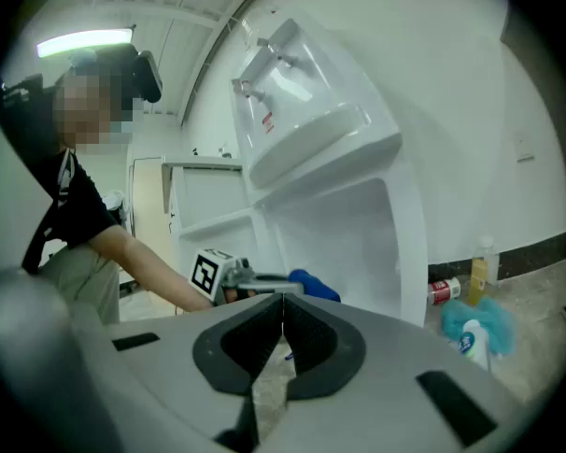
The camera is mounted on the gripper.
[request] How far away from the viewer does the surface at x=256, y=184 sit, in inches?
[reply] 10.7 in from the camera.
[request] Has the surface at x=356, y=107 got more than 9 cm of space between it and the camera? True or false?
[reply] true
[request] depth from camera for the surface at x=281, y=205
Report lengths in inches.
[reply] The camera is 12.0 in from the surface at x=281, y=205.
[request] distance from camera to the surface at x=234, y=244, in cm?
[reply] Depth: 37.5 cm.
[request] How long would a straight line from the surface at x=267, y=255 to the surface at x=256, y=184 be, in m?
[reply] About 0.163 m.
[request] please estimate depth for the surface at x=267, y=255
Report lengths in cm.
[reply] About 32.8 cm from the camera.
